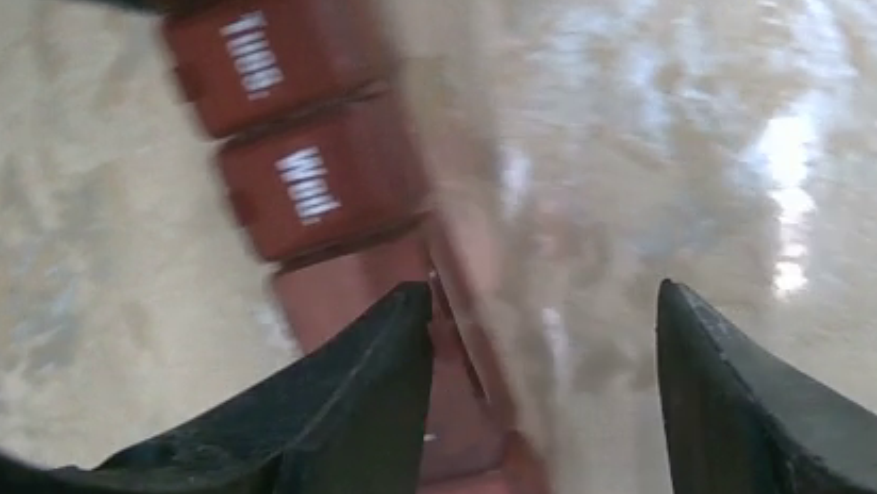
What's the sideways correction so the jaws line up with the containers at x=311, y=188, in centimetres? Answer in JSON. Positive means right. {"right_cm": -4.7}
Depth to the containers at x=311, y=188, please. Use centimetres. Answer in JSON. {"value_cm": 17.1}
